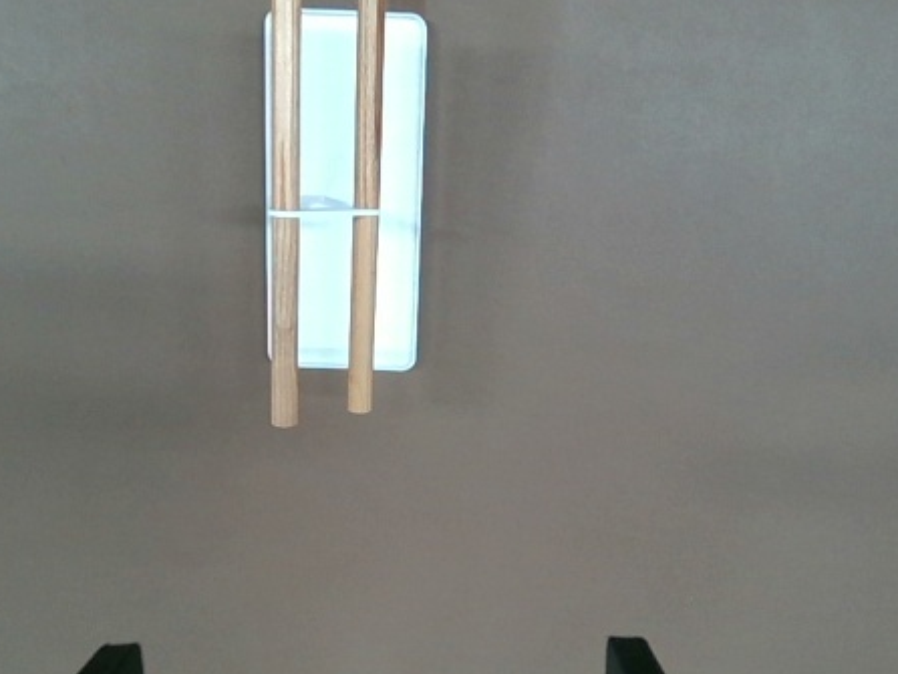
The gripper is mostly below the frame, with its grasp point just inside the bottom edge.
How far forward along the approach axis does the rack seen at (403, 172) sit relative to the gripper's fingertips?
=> 376mm.
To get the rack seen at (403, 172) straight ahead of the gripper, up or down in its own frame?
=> Up.
